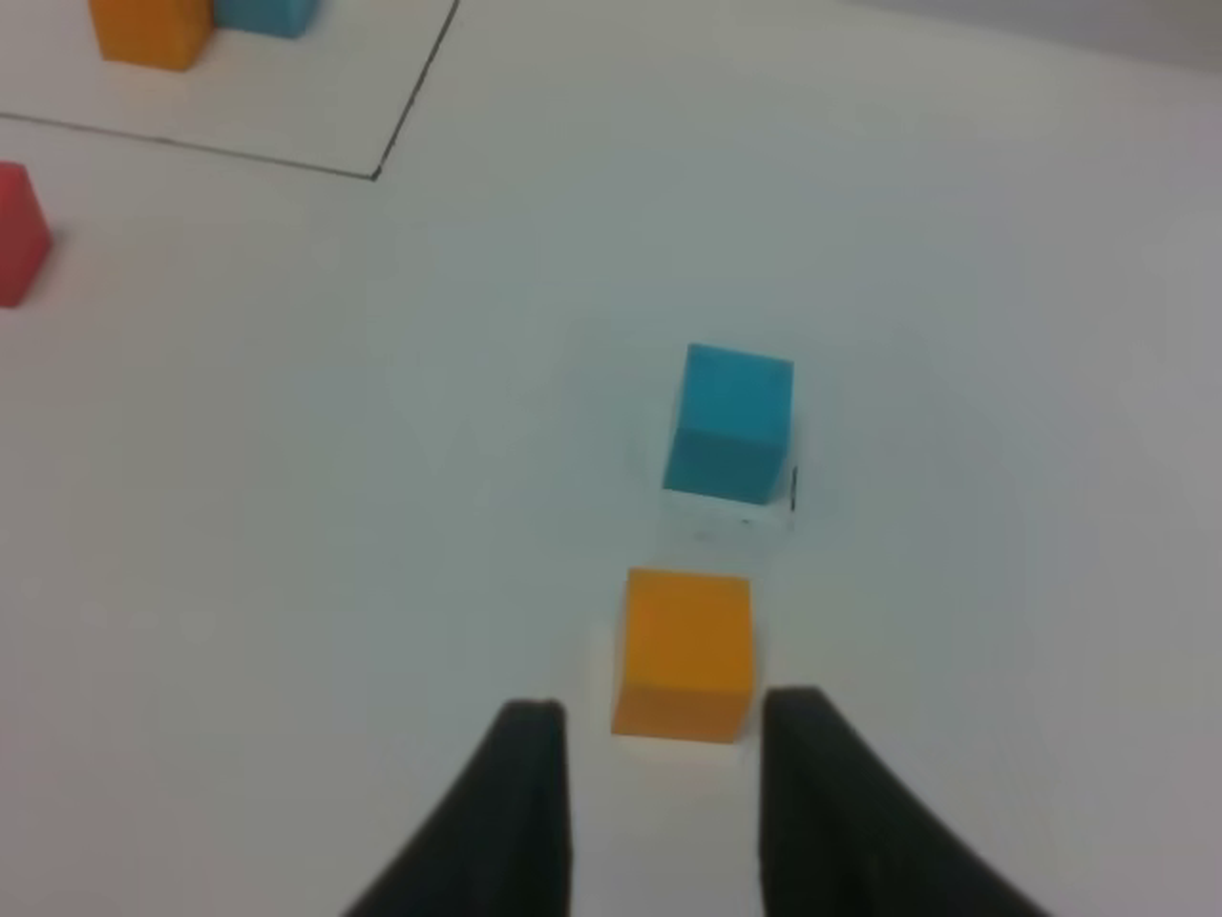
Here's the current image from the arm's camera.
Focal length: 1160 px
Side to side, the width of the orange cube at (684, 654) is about 4.0 cm.
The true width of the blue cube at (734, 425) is 4.1 cm.
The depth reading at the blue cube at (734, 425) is 41.1 cm.
